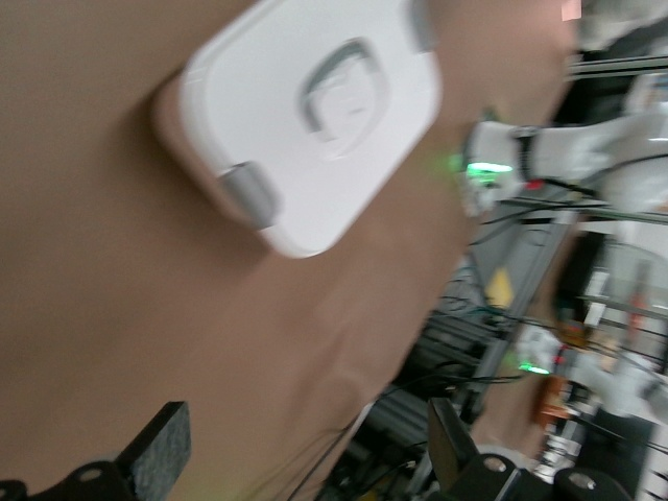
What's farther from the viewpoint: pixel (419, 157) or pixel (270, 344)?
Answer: Pixel (419, 157).
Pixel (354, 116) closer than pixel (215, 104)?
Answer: No.
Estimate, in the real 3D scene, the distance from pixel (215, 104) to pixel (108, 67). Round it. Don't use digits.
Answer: Sixteen centimetres.
